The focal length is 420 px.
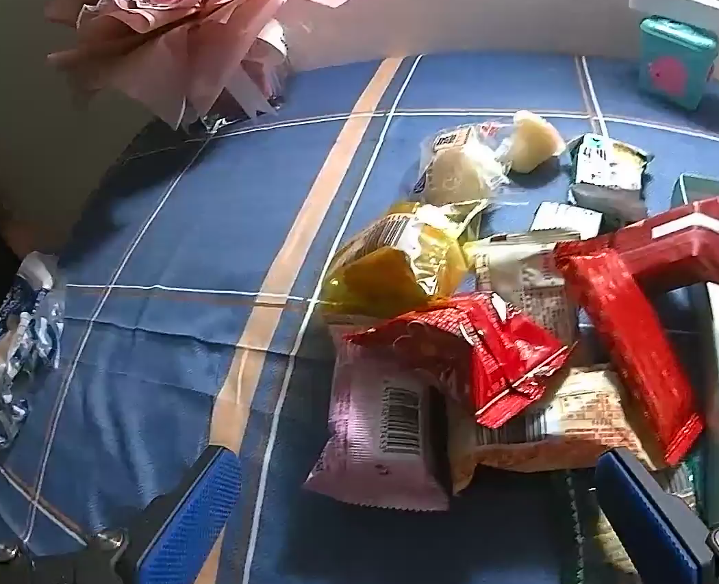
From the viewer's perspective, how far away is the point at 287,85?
51.3 cm

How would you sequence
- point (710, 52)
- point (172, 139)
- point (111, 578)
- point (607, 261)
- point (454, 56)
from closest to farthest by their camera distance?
1. point (111, 578)
2. point (607, 261)
3. point (710, 52)
4. point (454, 56)
5. point (172, 139)

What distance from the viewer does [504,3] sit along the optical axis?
38.6cm

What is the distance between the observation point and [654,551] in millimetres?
62

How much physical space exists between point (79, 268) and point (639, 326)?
1.722 ft

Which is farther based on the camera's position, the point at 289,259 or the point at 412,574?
the point at 289,259

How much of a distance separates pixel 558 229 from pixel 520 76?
28.4cm

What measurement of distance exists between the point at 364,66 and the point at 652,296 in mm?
441

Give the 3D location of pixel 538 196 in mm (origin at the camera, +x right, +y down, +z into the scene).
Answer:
(127, -72, 281)

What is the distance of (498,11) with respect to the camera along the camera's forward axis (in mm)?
397

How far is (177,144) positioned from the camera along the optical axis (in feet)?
1.664

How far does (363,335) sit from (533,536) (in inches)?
4.93

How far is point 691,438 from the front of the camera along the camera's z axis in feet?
0.479

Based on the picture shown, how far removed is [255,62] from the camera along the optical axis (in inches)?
15.24

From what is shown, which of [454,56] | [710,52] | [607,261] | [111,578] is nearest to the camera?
[111,578]

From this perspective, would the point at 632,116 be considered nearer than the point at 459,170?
No

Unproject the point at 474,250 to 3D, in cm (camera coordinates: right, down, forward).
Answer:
(6.1, -2.3, 22.1)

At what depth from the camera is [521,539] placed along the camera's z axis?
6.32 inches

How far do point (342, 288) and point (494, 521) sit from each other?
0.144 metres

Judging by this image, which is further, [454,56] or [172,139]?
[172,139]

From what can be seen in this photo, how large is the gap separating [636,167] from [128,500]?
419mm

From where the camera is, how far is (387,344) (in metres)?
0.188

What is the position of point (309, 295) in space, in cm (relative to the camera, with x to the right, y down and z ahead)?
(-3.4, 0.2, 28.2)
